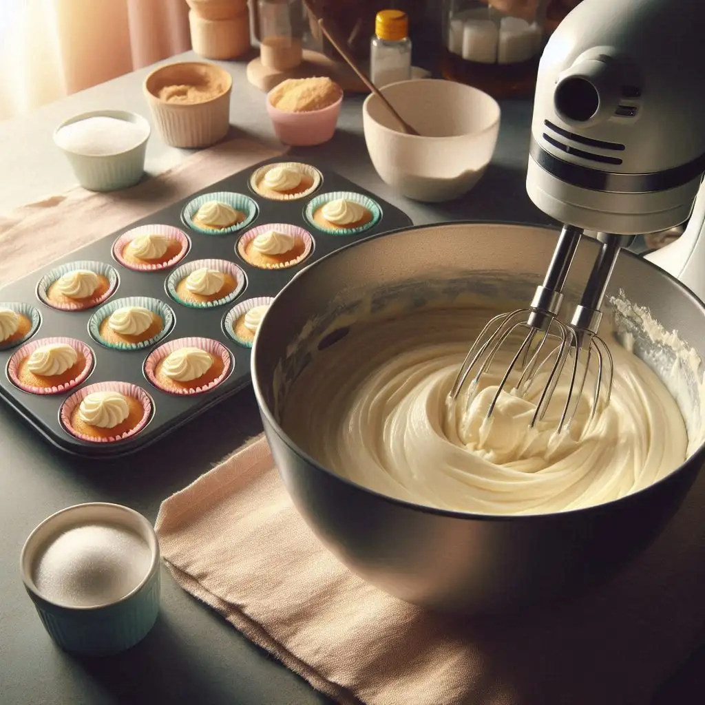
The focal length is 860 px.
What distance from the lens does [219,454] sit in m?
0.79

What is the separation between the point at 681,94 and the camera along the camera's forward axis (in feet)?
1.53

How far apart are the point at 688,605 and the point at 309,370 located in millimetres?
346

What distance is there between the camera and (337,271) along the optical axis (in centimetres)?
70

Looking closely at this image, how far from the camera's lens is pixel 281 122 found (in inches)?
46.6

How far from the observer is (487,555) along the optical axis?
49cm

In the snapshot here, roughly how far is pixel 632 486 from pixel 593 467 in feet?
0.10

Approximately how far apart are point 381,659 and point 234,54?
1.07 meters

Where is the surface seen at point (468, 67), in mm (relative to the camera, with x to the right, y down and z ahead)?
(169, -414, 1251)

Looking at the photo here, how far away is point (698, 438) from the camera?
625 millimetres

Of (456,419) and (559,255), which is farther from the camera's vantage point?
(456,419)

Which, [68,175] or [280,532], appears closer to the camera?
[280,532]

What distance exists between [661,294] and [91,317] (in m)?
0.58

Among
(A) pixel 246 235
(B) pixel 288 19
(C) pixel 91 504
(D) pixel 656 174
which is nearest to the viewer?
(D) pixel 656 174

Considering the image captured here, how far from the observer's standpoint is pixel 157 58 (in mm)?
1730

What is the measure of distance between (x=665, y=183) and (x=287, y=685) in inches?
16.5

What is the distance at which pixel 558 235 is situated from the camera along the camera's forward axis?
698 millimetres

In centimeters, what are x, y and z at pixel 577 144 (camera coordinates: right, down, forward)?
(13, -12, 49)

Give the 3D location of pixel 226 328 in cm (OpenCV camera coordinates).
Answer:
(-13, -3, 91)

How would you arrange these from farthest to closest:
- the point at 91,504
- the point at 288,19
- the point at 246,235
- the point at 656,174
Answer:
the point at 288,19, the point at 246,235, the point at 91,504, the point at 656,174

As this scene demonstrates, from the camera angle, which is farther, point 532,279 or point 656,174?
point 532,279

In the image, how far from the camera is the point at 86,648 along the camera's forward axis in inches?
24.4

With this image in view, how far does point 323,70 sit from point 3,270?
0.59 meters
